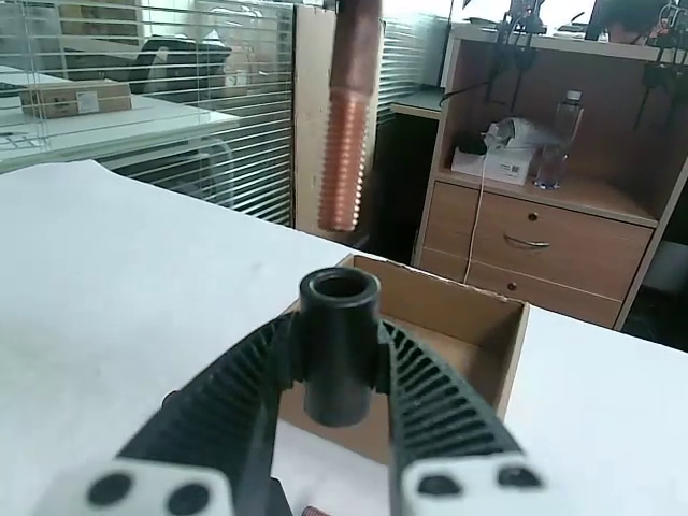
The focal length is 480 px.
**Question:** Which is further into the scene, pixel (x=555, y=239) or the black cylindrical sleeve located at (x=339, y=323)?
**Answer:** Pixel (x=555, y=239)

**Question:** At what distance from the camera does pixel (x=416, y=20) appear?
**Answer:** Approximately 1.476 m

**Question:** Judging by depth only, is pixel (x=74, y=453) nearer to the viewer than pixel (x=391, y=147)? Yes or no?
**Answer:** Yes

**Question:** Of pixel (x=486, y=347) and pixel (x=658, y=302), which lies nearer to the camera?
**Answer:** Pixel (x=486, y=347)

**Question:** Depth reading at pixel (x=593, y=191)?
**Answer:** Approximately 1.112 m

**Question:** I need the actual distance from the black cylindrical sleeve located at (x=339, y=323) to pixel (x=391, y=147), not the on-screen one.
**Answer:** Approximately 1.473 m

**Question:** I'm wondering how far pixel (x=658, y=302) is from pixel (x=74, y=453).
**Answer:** Approximately 1.817 m

